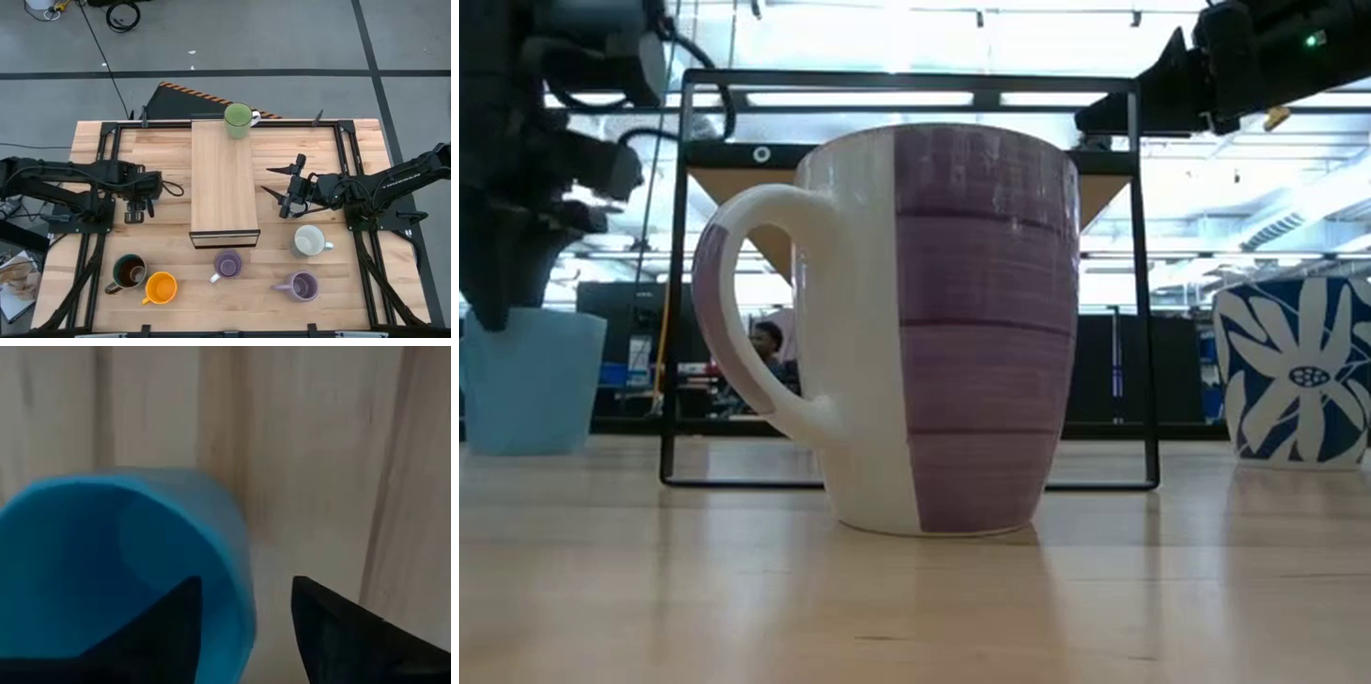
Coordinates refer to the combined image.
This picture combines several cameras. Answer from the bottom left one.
Laterally, the round blue mug seen at (104,580) lies away from the gripper tips by 6.6 centimeters left.
In the pointing direction, the distance still to close between the jaws and the round blue mug seen at (104,580) is 5.4 centimeters.
